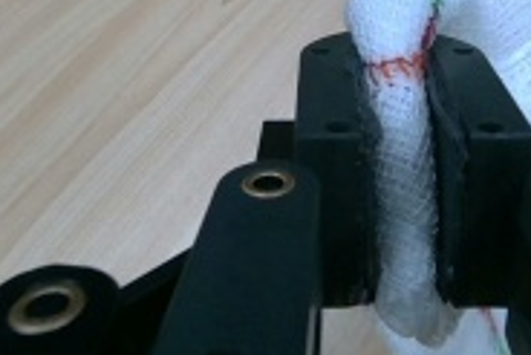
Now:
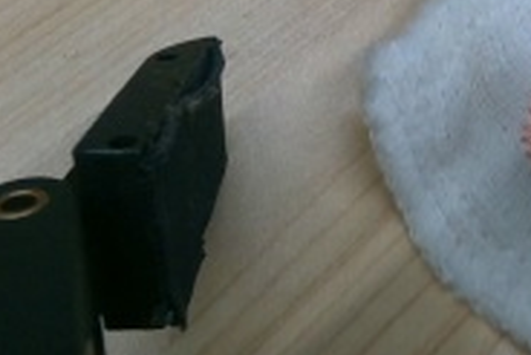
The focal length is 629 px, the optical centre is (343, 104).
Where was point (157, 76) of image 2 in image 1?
on the gripper
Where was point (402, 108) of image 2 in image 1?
hidden
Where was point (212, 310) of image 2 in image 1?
out of view
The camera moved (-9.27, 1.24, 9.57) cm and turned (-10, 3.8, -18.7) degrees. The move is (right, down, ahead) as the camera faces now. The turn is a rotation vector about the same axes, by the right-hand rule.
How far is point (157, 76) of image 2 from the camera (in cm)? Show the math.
Same point in image 1: it moves with the camera, so can't triangulate
Depth by eye ≈ 8.4 cm
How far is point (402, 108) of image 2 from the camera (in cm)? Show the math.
Same point in image 1: hidden, so can't triangulate
Depth by eye ≈ 11.6 cm
